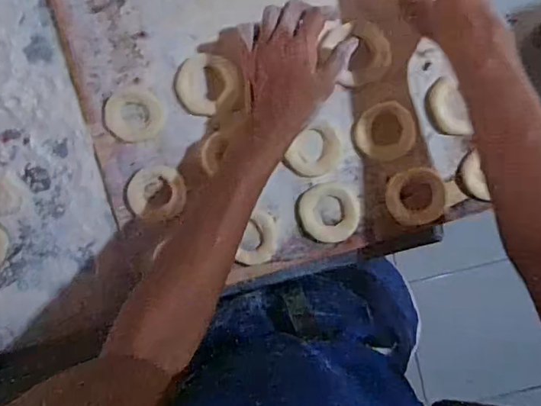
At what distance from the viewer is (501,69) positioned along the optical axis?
41.8 centimetres

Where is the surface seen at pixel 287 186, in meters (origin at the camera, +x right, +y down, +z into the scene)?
(0.018, -0.018, 0.554)

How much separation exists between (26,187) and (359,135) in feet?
1.217

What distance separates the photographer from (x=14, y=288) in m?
0.576

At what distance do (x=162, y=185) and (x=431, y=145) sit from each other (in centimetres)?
29.3

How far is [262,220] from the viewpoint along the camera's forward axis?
55.5 centimetres

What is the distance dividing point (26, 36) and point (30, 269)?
0.849 ft

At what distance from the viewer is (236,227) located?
46.9 centimetres

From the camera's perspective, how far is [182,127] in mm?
548

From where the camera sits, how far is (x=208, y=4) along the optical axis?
537mm

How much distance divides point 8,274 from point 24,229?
5.5cm

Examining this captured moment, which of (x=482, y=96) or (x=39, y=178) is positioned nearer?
(x=482, y=96)

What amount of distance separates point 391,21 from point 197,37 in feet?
0.666

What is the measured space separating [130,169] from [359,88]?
10.28 inches

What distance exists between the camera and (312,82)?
0.472 meters

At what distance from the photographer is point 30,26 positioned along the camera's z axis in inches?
21.56

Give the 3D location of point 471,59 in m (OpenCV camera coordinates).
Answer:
(0.168, -0.120, 0.433)

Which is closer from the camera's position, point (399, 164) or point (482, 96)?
point (482, 96)

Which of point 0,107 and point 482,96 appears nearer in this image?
point 482,96

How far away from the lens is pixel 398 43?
0.537m

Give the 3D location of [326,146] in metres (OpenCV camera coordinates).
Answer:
(0.060, -0.061, 0.547)
